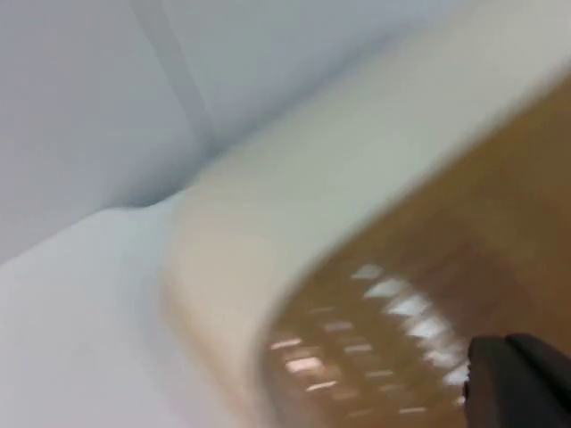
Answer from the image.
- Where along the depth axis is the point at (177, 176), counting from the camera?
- 59.6 centimeters
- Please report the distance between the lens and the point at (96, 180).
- 53.6 centimeters
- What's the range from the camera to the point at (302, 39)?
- 56.5 centimeters
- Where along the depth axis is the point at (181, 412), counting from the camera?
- 42.8 centimeters
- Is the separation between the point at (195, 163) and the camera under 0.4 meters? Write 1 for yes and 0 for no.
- 0
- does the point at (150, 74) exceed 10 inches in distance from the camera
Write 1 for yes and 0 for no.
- 1
